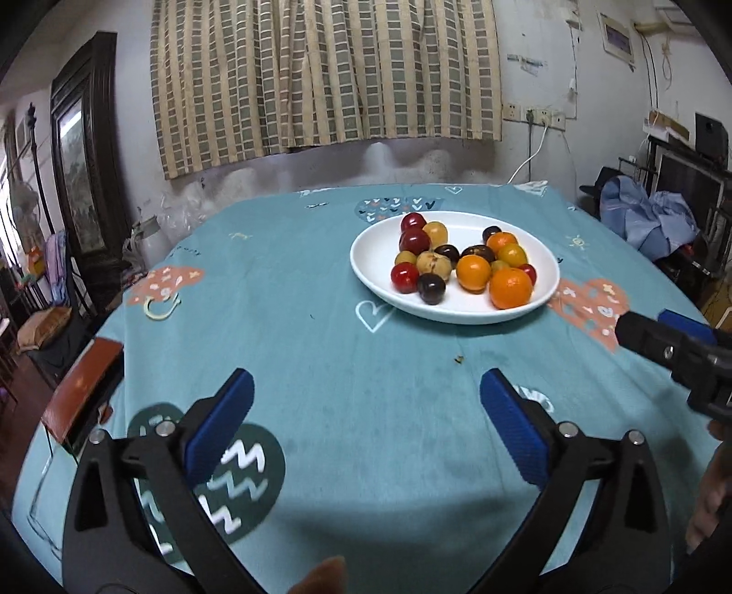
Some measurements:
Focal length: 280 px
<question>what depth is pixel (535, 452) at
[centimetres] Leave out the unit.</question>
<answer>6.1</answer>
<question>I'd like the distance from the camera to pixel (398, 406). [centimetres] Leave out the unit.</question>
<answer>19.6</answer>
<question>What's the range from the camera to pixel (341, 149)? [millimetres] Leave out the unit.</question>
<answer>1037</answer>
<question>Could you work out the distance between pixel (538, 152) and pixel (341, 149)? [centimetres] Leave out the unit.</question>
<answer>87.9</answer>
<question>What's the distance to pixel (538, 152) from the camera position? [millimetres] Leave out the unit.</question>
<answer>977</answer>
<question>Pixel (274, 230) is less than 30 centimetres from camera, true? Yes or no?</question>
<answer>No</answer>
